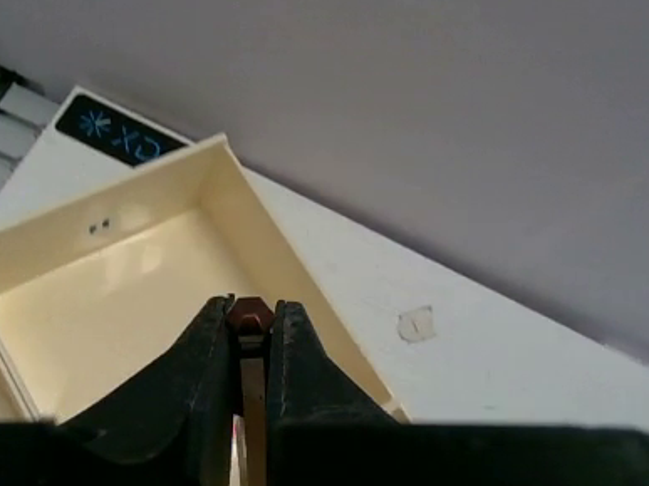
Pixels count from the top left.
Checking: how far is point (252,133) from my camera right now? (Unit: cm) About 41.5 cm.
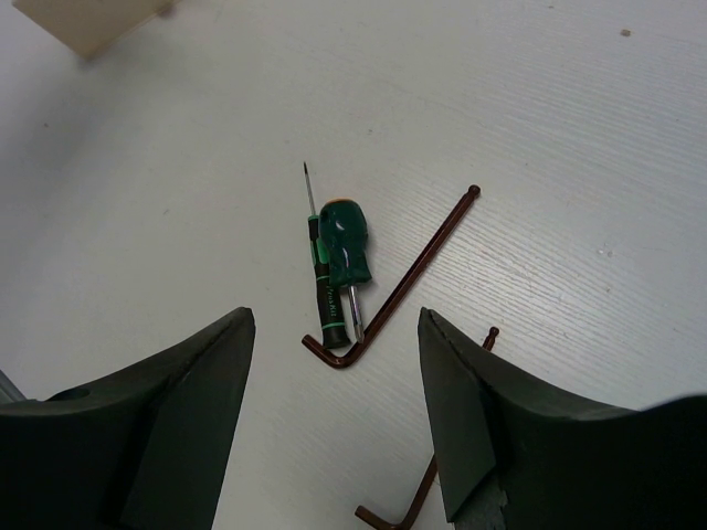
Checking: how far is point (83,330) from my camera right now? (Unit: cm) About 37.3 cm.
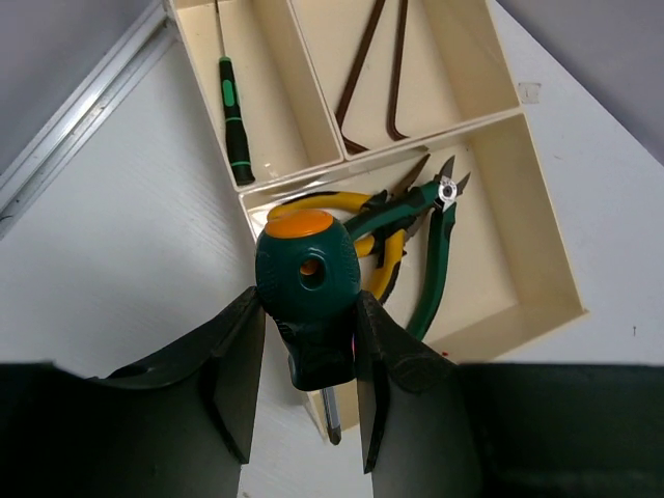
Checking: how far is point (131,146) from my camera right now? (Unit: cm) About 30.3 cm.
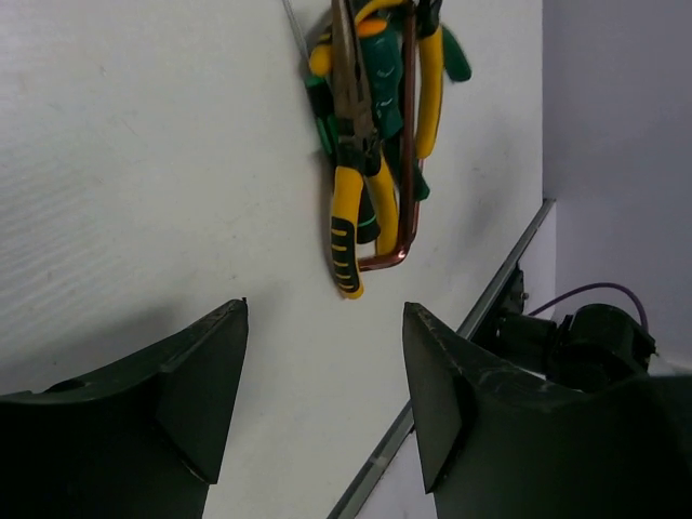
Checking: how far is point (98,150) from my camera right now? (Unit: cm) About 14.6 cm.
